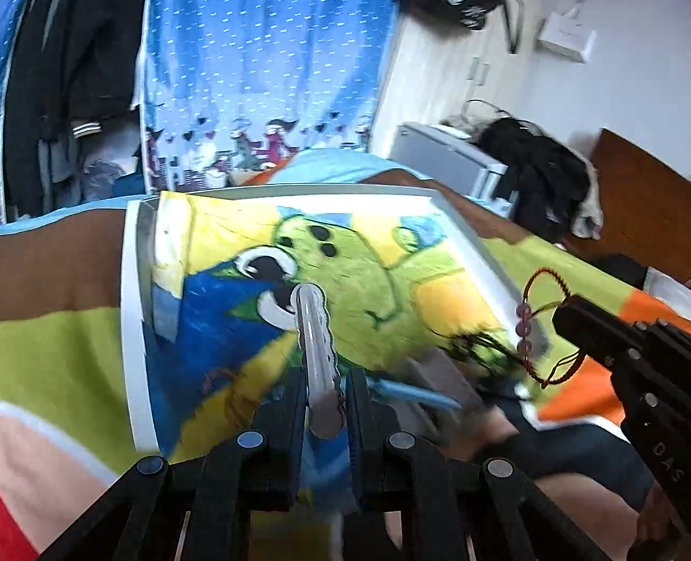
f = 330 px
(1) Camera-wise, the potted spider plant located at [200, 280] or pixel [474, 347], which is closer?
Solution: This image doesn't seem to have a potted spider plant in it.
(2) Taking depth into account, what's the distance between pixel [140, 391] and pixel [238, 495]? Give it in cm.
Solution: Roughly 15.0 cm in a straight line.
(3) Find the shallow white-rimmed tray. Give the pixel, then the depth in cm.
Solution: [128, 318], 18.6 cm
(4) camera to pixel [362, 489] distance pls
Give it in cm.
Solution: I'd say 6.3 cm.
